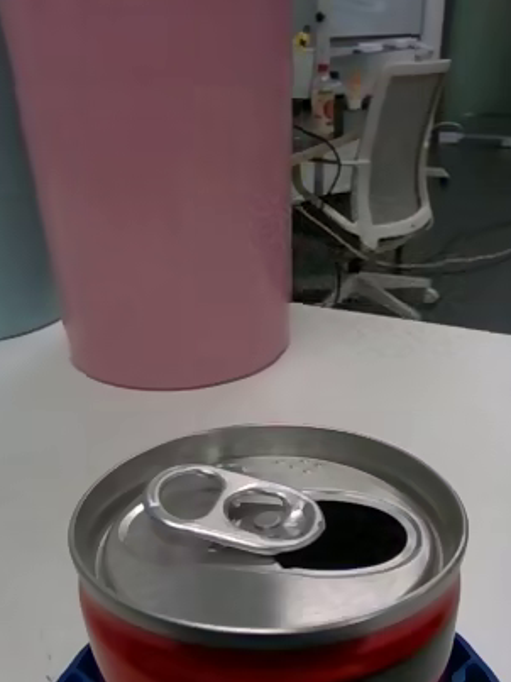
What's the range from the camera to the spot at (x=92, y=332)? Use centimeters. roughly 39.6 centimeters
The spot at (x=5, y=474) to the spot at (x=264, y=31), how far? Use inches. roughly 9.9 inches
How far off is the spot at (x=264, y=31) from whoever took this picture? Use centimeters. roughly 34.1 centimeters
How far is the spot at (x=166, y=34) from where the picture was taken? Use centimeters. roughly 31.8 centimeters
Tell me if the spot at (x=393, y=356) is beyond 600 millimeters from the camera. no
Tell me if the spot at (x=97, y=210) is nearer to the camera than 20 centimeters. no
